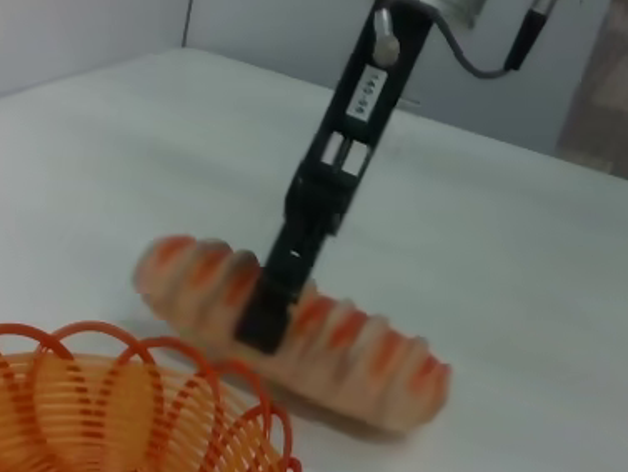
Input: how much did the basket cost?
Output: Can't tell its price from the photo.
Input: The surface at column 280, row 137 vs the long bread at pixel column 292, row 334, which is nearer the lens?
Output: the long bread at pixel column 292, row 334
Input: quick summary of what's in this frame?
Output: A black gripper is over a long bread-like item with reddish stripes on a pale surface, with an orange woven basket in the lower left corner.
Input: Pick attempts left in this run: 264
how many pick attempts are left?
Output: There are 264 pick attempts left.
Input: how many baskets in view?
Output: Just one
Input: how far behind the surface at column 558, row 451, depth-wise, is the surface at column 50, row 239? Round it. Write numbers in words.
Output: three inches
